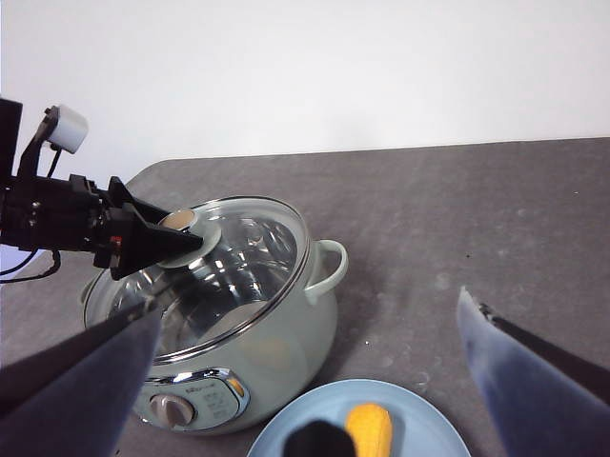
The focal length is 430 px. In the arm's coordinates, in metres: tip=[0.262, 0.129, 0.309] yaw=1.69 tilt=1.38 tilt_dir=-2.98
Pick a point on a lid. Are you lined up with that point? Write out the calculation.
Lid: at (243, 271)
Going straight down, the gripper lands: below the picture
Offset right in the picture: about -0.137 m
Offset up in the picture: about 0.325 m
Picture right, in the arm's axes = (cos(yaw), sin(yaw)) = (cos(1.69), sin(1.69)) = (-0.119, 0.993)
Picture up, in the arm's axes = (-sin(yaw), cos(yaw)) = (-0.993, -0.119)
Move = offset right * picture right + offset up * picture up = -0.137 * (-0.119, 0.993) + 0.325 * (-0.993, -0.119) = (-0.306, -0.175) m
New position = tip + move = (0.262, 0.129) + (-0.306, -0.175) = (-0.044, -0.046) m
Length of the move = sqrt((-0.306)^2 + (-0.175)^2) = 0.353 m
Lined up (within 0.02 m)? 0.353 >= 0.02, so no
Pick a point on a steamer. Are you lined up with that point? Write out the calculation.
Steamer: at (277, 347)
Going straight down, the gripper lands: below the picture
Offset right in the picture: about -0.075 m
Offset up in the picture: about 0.169 m
Picture right, in the arm's axes = (cos(yaw), sin(yaw)) = (cos(1.69), sin(1.69)) = (-0.119, 0.993)
Picture up, in the arm's axes = (-sin(yaw), cos(yaw)) = (-0.993, -0.119)
Move = offset right * picture right + offset up * picture up = -0.075 * (-0.119, 0.993) + 0.169 * (-0.993, -0.119) = (-0.159, -0.095) m
New position = tip + move = (0.262, 0.129) + (-0.159, -0.095) = (0.103, 0.034) m
Length of the move = sqrt((-0.159)^2 + (-0.095)^2) = 0.185 m
Lined up (within 0.02 m)? 0.185 >= 0.02, so no
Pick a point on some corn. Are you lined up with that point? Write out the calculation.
Corn: at (371, 431)
Going straight down, the gripper lands: below the picture
Offset right in the picture: about -0.005 m
Offset up in the picture: about 0.114 m
Picture right, in the arm's axes = (cos(yaw), sin(yaw)) = (cos(1.69), sin(1.69)) = (-0.119, 0.993)
Picture up, in the arm's axes = (-sin(yaw), cos(yaw)) = (-0.993, -0.119)
Move = offset right * picture right + offset up * picture up = -0.005 * (-0.119, 0.993) + 0.114 * (-0.993, -0.119) = (-0.113, -0.019) m
New position = tip + move = (0.262, 0.129) + (-0.113, -0.019) = (0.149, 0.110) m
Length of the move = sqrt((-0.113)^2 + (-0.019)^2) = 0.115 m
Lined up (within 0.02 m)? 0.115 >= 0.02, so no
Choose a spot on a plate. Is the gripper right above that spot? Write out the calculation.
Plate: at (434, 419)
Going straight down, the gripper lands: below the picture
Offset right in the picture: about 0.049 m
Offset up in the picture: about 0.131 m
Picture right, in the arm's axes = (cos(yaw), sin(yaw)) = (cos(1.69), sin(1.69)) = (-0.119, 0.993)
Picture up, in the arm's axes = (-sin(yaw), cos(yaw)) = (-0.993, -0.119)
Move = offset right * picture right + offset up * picture up = 0.049 * (-0.119, 0.993) + 0.131 * (-0.993, -0.119) = (-0.136, 0.033) m
New position = tip + move = (0.262, 0.129) + (-0.136, 0.033) = (0.126, 0.162) m
Length of the move = sqrt((-0.136)^2 + 0.033^2) = 0.140 m
Lined up (within 0.02 m)? 0.140 >= 0.02, so no
